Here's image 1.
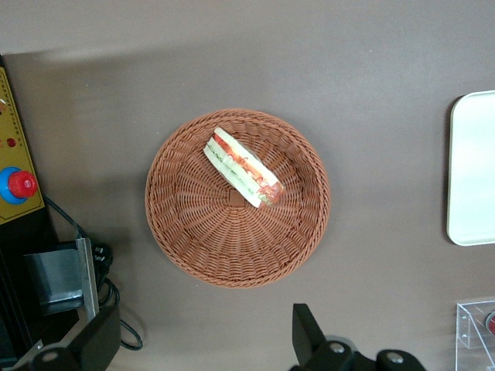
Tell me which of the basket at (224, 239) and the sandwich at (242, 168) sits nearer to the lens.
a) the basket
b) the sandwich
b) the sandwich
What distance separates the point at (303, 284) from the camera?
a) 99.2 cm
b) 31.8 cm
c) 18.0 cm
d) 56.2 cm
d) 56.2 cm
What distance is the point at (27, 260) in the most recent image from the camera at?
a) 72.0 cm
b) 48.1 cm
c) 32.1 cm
b) 48.1 cm
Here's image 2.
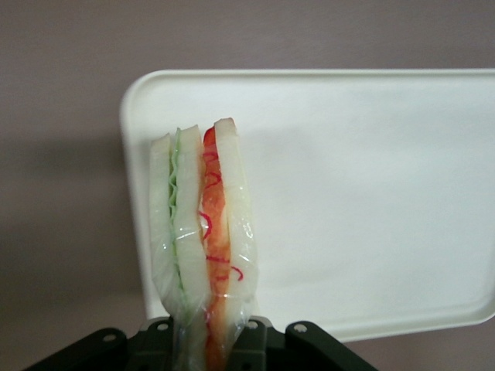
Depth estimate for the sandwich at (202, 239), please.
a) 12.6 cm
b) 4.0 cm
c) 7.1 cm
a) 12.6 cm
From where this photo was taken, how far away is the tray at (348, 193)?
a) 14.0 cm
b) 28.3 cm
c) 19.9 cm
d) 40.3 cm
b) 28.3 cm
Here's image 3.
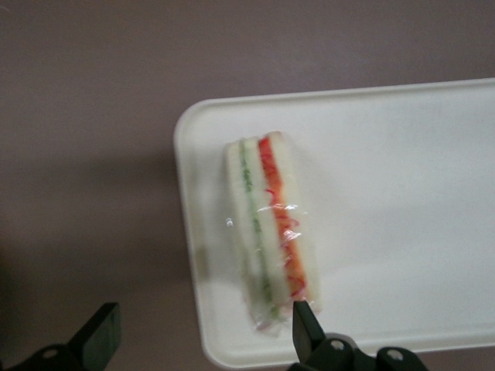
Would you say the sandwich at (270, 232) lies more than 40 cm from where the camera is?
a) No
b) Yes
a) No
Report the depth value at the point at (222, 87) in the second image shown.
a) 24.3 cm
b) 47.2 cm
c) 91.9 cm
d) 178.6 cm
a) 24.3 cm
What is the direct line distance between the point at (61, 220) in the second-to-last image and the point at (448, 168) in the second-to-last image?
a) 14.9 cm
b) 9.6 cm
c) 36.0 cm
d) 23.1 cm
c) 36.0 cm
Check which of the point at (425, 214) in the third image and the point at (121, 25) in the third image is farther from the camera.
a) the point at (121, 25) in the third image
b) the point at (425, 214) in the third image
b) the point at (425, 214) in the third image
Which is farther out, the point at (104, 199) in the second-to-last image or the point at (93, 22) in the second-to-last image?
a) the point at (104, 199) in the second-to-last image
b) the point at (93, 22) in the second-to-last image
a) the point at (104, 199) in the second-to-last image
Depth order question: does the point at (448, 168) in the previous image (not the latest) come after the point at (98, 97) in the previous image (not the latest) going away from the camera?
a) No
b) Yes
b) Yes
